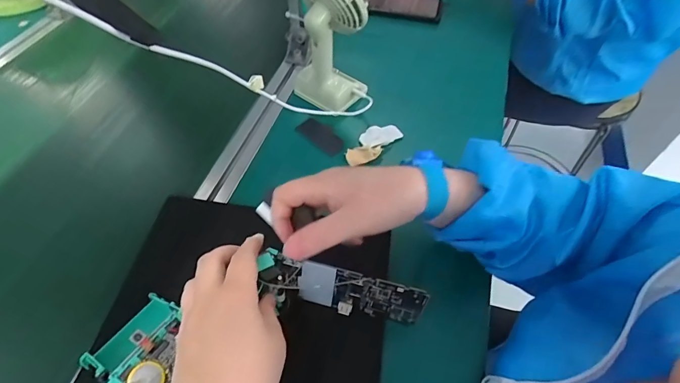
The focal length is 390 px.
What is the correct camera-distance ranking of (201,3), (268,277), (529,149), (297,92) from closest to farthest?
(268,277) < (297,92) < (201,3) < (529,149)

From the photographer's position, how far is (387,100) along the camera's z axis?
0.910m

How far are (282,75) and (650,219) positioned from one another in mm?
495

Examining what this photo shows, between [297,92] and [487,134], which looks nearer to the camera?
[297,92]

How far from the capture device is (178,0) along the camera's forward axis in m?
0.928

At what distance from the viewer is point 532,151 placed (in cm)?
134.4

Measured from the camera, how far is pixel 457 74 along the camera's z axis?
861mm

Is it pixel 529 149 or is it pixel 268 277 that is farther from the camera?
pixel 529 149

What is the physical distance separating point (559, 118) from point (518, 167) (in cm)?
62.7

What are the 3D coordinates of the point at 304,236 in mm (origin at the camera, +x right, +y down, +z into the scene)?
(-26, 34, 293)

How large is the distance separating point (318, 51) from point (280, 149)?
0.136 meters

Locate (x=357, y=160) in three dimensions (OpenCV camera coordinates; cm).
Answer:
(2.1, -3.8, 47.6)

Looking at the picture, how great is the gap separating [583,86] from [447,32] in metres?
0.280

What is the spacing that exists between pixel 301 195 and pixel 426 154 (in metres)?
0.109

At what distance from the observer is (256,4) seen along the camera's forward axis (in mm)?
898

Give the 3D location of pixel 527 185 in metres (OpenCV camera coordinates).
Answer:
(0.157, -0.005, 0.324)

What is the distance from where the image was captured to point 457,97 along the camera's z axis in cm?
92.2

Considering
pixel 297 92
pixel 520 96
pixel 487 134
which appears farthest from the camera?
pixel 487 134

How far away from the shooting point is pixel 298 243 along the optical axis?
0.957ft

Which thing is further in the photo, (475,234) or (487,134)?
(487,134)

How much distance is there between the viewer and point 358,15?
44.3 cm

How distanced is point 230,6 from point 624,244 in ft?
2.985

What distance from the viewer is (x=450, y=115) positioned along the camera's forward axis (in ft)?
3.176
